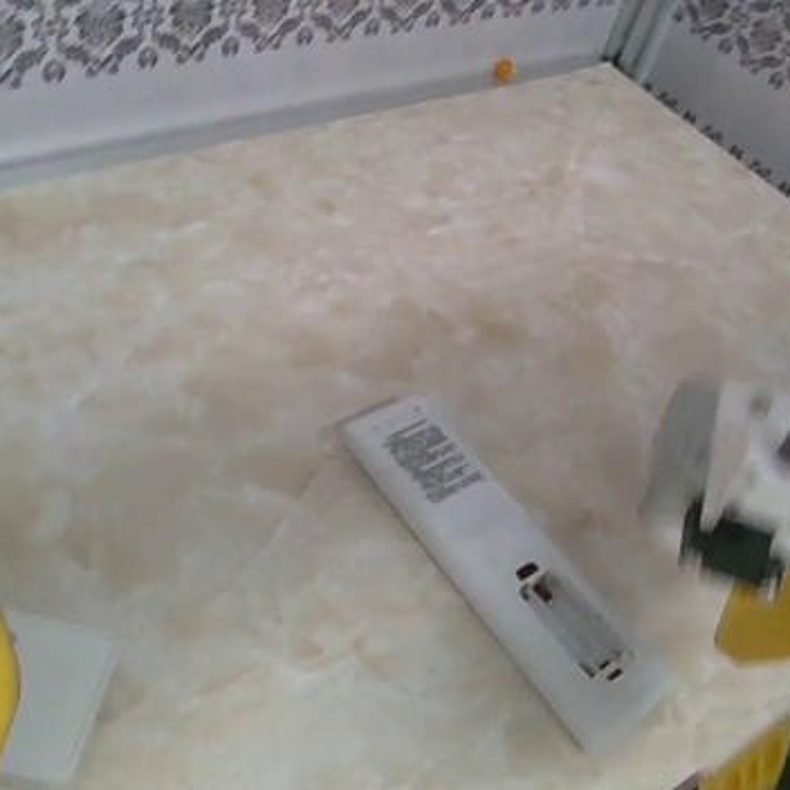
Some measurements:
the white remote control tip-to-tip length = 18.5 centimeters
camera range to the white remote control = 38.8 centimeters
